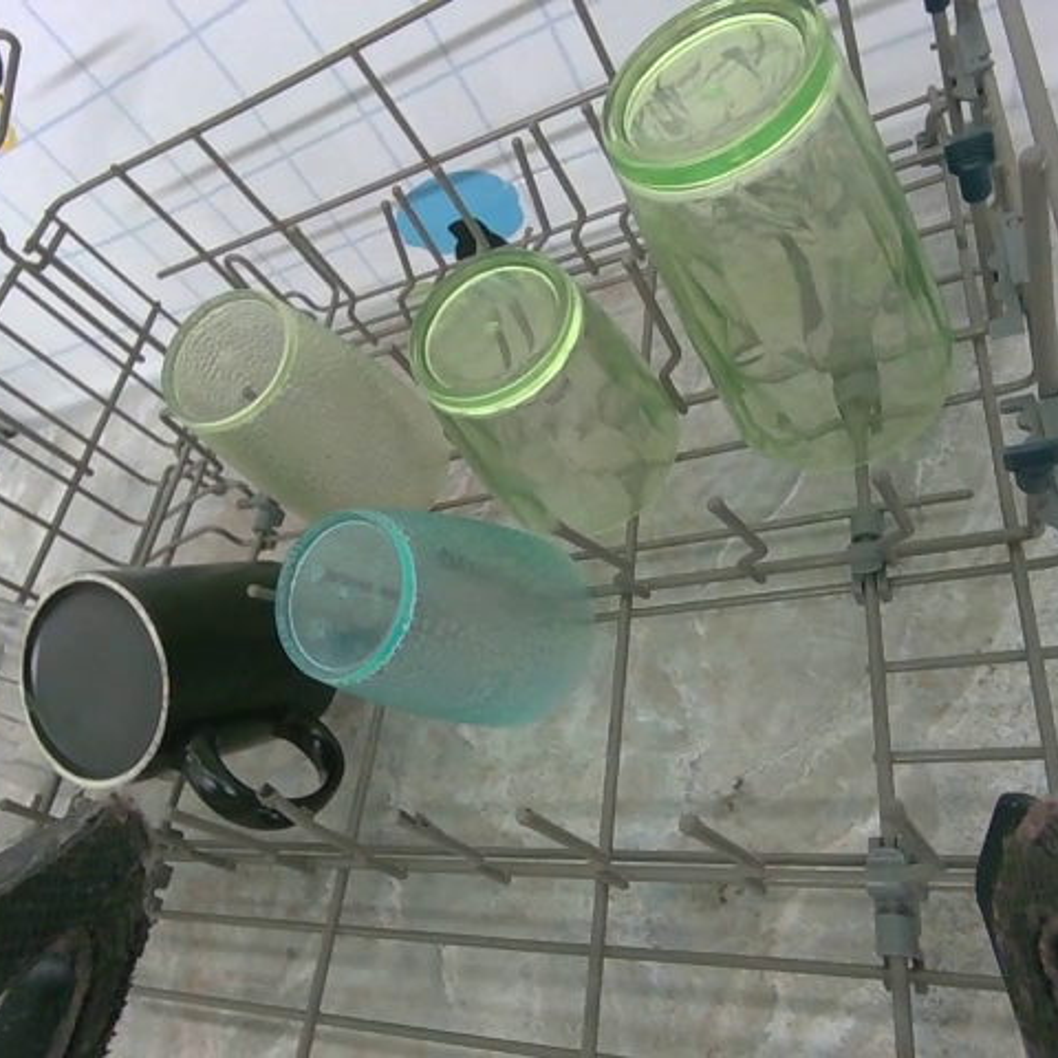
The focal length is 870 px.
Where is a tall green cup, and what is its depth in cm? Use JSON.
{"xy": [776, 241], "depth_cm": 22.0}
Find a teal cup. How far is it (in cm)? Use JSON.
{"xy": [435, 618], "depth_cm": 25.6}
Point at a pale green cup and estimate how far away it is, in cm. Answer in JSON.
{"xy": [300, 408], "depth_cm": 31.9}
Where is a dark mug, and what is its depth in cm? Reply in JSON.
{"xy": [137, 673], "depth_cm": 30.9}
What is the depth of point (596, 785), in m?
0.331
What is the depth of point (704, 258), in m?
0.230
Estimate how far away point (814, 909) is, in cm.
27.3
